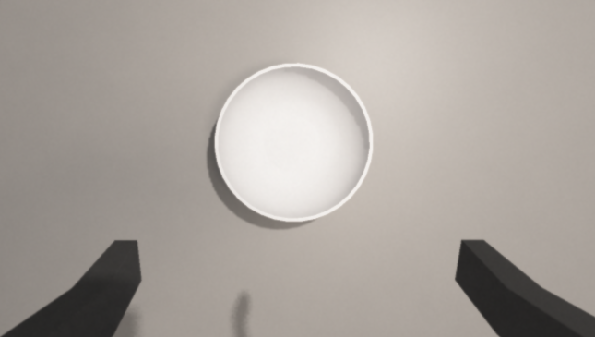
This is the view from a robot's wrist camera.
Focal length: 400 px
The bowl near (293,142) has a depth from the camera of 43.3 centimetres.
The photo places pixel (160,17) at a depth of 42.5 centimetres.
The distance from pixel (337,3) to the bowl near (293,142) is 16.0 centimetres.
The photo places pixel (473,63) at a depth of 44.2 centimetres.
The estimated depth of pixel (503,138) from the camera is 44.7 centimetres.
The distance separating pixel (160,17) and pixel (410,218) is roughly 35.5 centimetres.
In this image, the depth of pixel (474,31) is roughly 44.1 centimetres.
